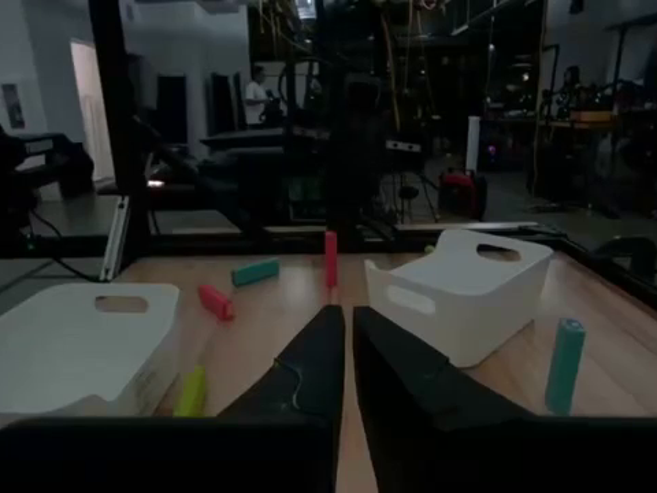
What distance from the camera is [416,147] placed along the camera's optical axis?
0.600m

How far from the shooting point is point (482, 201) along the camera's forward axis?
168.13 inches

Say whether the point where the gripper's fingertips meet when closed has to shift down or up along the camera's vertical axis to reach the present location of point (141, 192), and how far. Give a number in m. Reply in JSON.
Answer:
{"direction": "up", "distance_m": 0.111}

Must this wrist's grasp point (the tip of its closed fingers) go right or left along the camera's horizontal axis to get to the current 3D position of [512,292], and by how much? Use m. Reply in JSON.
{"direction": "right", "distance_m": 0.170}

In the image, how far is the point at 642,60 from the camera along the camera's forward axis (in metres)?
4.378

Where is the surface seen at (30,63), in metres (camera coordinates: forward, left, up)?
(4.633, 3.240, 1.987)

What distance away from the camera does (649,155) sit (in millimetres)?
4310

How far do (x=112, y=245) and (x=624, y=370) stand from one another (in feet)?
2.244

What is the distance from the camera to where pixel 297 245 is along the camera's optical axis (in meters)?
0.767

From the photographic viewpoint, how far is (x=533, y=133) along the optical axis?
16.465 ft

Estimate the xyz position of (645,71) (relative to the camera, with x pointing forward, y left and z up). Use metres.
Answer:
(4.349, -3.017, 1.665)

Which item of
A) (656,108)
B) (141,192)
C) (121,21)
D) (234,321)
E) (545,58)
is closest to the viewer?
(234,321)

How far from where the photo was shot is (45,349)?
406 millimetres

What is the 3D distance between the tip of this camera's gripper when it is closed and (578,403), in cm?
35.5

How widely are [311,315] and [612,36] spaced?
5343 mm

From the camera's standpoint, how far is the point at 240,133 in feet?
3.770

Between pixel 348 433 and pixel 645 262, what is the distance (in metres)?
0.564

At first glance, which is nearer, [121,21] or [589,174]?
[121,21]

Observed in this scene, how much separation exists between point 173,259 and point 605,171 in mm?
4906

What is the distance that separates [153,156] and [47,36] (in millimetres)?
5389

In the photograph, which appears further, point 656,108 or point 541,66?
point 541,66

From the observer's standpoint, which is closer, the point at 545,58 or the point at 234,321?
the point at 234,321

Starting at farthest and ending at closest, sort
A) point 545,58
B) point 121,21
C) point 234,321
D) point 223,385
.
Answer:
point 545,58, point 121,21, point 234,321, point 223,385

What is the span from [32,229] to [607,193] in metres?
5.041

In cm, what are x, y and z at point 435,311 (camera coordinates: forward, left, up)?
(42.2, -10.0, -6.1)

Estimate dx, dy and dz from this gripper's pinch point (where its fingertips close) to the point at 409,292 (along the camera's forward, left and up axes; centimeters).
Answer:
(33.1, -7.4, -2.6)

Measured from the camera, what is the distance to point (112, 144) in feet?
2.297
